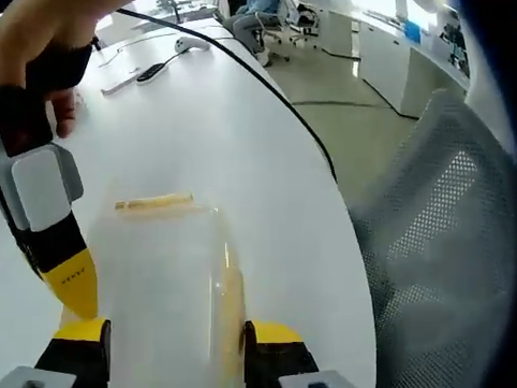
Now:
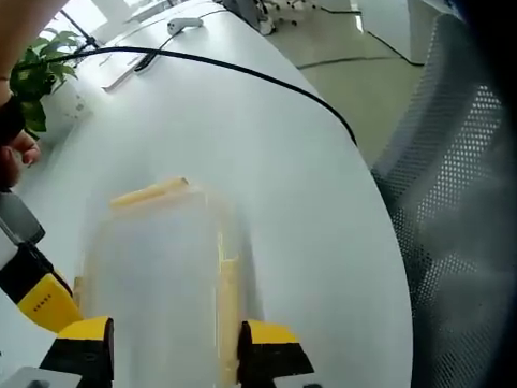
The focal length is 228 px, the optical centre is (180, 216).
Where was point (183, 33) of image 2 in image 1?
[190, 53]
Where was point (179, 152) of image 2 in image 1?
[177, 167]
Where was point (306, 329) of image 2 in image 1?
hidden
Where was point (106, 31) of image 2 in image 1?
[110, 34]
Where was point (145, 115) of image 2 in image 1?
[144, 126]
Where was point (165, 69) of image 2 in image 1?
[169, 84]
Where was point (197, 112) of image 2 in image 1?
[197, 133]
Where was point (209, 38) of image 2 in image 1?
[214, 62]
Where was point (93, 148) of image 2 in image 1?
[87, 148]
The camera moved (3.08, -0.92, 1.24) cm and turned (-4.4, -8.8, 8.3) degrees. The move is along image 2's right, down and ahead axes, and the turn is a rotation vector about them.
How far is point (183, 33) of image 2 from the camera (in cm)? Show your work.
Same point in image 1: (190, 53)
Lens distortion: too large to triangulate
Depth by eye ≈ 55.0 cm
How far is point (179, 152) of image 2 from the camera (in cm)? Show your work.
Same point in image 1: (177, 167)
Lens distortion: small
With the camera's turn undone = (177, 167) rotated by (4.4, 8.8, -8.3) degrees = (204, 146)
Parallax in x = 204 - 179 = 25 px
Pixels from centre = 204 - 180 = 24 px
Depth = (focal length × move right - pixels from centre × move ahead) / parallax = (228 × 3.08 - 24 × 1.24) / 25 = (702.24 - 29.76) / 25 = 672.48 / 25 = 26.9 cm
